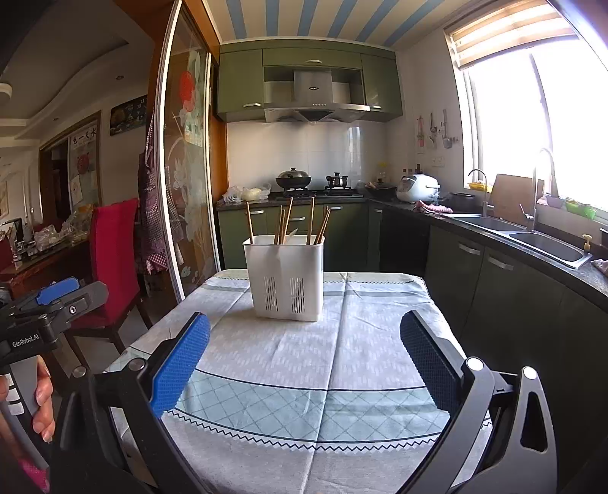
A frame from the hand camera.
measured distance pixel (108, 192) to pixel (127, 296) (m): 2.03
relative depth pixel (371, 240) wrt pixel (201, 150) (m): 0.45
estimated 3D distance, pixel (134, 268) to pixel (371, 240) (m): 1.79
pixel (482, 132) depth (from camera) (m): 1.15
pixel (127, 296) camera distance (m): 1.04
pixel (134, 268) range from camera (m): 1.14
